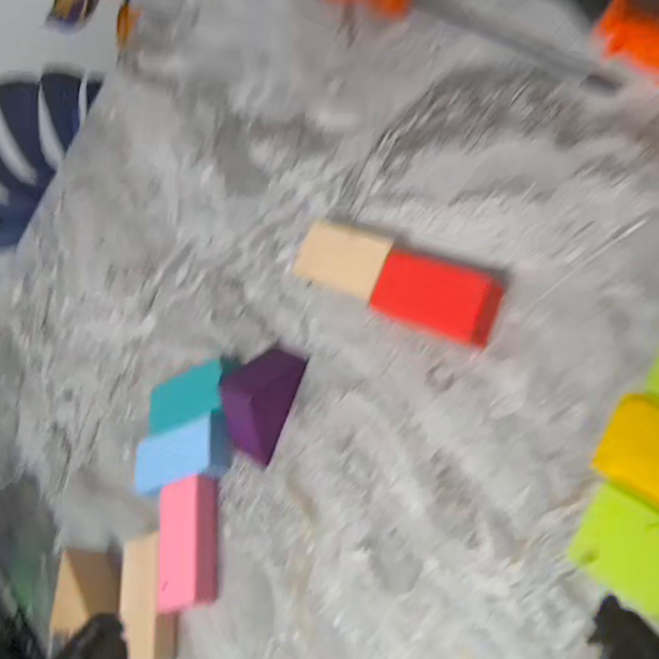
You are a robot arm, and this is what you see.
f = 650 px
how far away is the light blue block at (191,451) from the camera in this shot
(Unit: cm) 35.5 centimeters.
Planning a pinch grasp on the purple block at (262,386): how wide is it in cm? 3.7 centimeters.
